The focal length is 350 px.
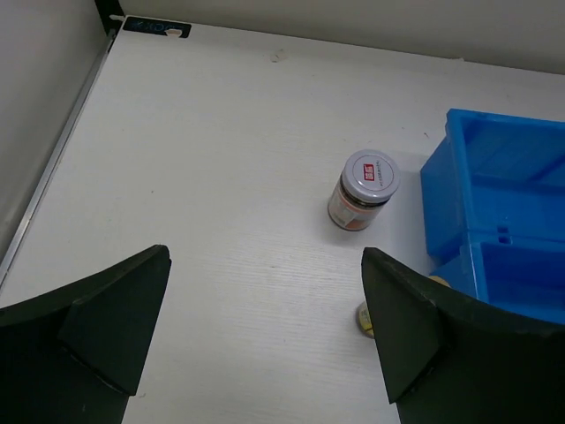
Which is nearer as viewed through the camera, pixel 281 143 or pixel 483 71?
pixel 281 143

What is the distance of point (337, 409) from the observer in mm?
364

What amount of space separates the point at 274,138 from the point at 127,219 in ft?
0.749

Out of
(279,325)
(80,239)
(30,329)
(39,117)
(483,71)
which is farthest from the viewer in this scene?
(483,71)

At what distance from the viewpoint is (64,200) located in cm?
44.5

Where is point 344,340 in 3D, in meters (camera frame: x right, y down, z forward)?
(0.078, 0.142, 0.392)

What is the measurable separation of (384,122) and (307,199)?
0.593 ft

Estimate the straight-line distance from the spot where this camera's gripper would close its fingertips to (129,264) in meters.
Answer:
0.055

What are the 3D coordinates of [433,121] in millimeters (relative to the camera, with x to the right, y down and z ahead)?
(242, -144, 528)

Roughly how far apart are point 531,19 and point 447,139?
31.6cm

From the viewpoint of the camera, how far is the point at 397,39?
0.581 metres

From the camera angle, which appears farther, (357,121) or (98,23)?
(98,23)

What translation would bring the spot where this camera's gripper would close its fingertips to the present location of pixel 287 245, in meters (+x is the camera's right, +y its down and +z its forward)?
(0.020, 0.020, 0.285)

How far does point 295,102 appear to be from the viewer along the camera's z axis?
0.529m

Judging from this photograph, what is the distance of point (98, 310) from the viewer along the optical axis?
0.306ft

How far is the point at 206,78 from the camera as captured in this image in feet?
1.768

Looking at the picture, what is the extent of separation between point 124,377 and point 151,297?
30mm

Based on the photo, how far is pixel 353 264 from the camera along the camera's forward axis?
1.407ft

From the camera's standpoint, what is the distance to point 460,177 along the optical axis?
14.15 inches

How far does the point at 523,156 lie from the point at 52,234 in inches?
23.84

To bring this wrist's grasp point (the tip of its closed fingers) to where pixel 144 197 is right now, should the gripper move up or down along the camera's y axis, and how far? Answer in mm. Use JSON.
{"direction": "up", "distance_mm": 40}

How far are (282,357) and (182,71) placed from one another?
0.444 m

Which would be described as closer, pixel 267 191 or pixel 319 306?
pixel 319 306

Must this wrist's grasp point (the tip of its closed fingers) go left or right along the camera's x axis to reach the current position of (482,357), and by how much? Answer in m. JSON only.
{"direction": "right", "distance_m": 0.042}

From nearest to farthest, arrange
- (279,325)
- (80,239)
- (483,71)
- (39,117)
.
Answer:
1. (279,325)
2. (80,239)
3. (39,117)
4. (483,71)

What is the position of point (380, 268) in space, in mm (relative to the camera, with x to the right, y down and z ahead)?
(37, 18, 121)

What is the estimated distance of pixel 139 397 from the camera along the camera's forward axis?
14.14 inches
